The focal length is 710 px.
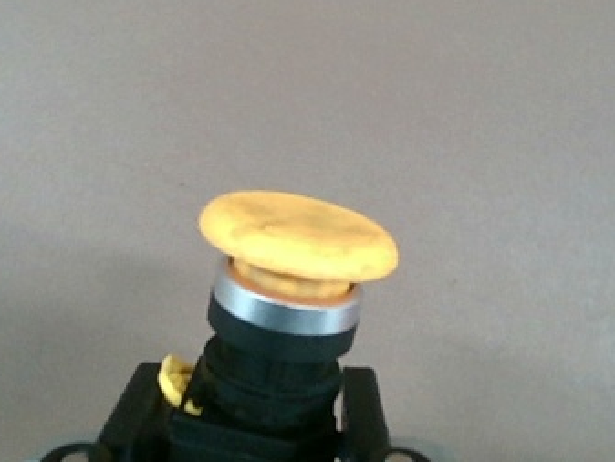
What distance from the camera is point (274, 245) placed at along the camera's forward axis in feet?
0.40

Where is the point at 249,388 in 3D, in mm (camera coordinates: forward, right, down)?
(131, -11, 28)

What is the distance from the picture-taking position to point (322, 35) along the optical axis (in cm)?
31.9

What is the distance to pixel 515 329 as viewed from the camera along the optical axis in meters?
0.31

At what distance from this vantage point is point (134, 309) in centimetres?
30.7

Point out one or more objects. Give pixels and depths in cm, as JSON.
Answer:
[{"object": "push-button", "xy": [292, 324], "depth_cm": 12.3}]

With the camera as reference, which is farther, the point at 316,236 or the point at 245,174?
the point at 245,174

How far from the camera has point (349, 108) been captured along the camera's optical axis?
0.32 m

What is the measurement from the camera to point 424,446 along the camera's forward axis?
29.1cm

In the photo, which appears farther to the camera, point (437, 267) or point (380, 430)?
point (437, 267)

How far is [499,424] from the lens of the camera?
307 millimetres

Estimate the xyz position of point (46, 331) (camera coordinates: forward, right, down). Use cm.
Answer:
(30.6, -11.2, 4.3)

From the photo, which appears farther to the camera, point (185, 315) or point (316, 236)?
point (185, 315)

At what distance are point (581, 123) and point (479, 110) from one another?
0.05 m

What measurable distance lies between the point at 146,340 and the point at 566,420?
181 mm

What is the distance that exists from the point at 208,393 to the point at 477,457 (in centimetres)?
20.2

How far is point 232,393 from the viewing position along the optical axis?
0.13 metres

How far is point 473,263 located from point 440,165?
0.05m
